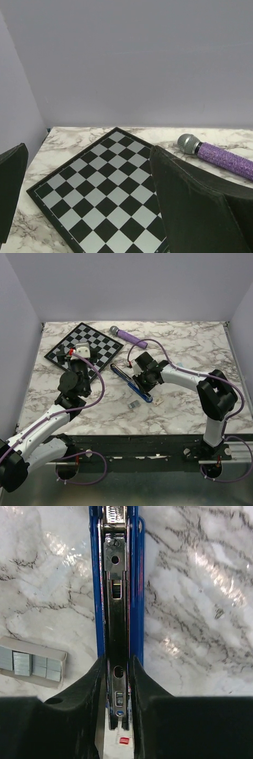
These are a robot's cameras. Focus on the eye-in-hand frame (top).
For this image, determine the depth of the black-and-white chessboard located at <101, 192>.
Roughly 48.2 cm

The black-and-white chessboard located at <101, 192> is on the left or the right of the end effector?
Right

